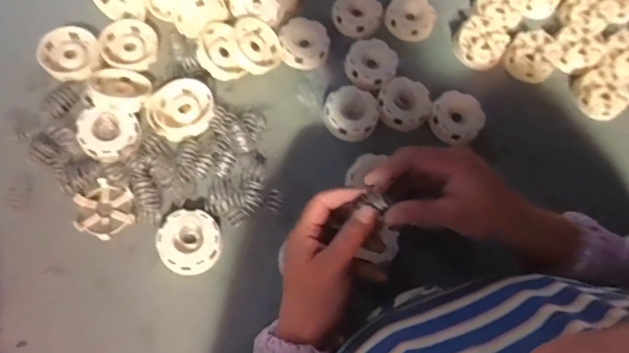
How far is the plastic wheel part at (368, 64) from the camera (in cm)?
59.6
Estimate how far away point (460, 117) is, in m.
0.564
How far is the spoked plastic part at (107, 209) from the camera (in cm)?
50.2
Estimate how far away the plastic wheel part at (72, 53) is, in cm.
56.6
